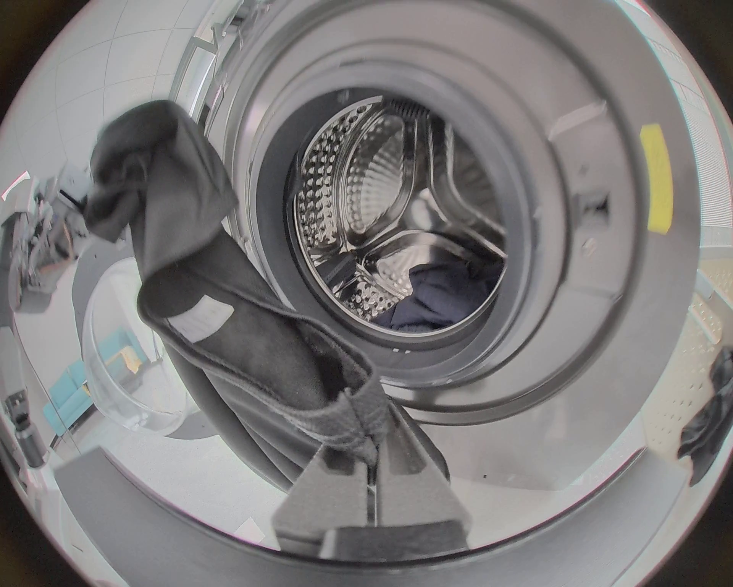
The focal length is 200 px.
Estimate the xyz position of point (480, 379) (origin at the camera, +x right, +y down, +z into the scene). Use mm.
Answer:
(109, 83, 165)

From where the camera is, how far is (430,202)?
36.1 centimetres

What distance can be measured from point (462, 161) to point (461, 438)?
1.481 ft

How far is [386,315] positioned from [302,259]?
194 millimetres

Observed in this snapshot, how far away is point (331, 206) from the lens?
48.8cm

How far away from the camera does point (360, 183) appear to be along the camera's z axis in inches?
17.60

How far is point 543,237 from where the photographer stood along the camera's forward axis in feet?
0.29

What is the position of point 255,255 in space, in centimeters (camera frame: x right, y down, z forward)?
(-17.1, -5.8, 27.9)

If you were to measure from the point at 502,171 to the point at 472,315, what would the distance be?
0.17 m

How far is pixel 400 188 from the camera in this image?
0.38m

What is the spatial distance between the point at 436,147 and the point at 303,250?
0.31 metres

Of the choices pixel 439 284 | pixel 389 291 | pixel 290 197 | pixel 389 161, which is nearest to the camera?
pixel 290 197

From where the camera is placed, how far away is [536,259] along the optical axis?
0.311ft

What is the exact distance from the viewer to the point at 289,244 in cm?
30.3

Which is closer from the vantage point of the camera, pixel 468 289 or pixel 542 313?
pixel 542 313

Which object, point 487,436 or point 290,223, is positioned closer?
point 487,436

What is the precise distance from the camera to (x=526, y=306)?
110 mm

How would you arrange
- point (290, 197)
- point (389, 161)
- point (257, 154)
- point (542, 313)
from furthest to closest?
point (389, 161) → point (290, 197) → point (257, 154) → point (542, 313)

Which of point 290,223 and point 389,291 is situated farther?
point 389,291

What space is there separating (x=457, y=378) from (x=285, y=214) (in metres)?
0.31

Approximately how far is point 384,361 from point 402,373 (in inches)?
1.58

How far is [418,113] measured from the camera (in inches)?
11.71

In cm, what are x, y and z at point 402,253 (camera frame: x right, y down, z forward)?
(8.7, -9.6, 46.9)
